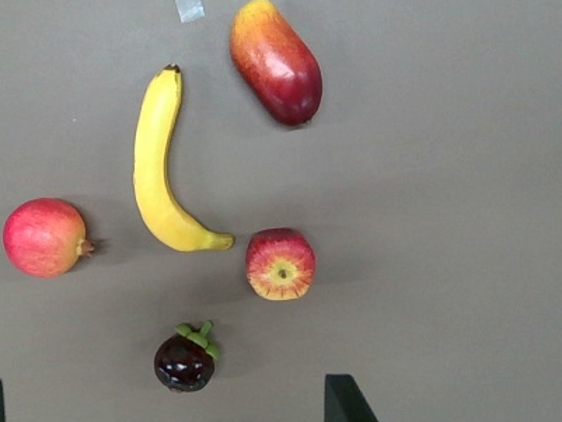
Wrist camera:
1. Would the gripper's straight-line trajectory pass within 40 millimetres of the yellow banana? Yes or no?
Yes.
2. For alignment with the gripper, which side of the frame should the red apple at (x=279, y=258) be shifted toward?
Left.
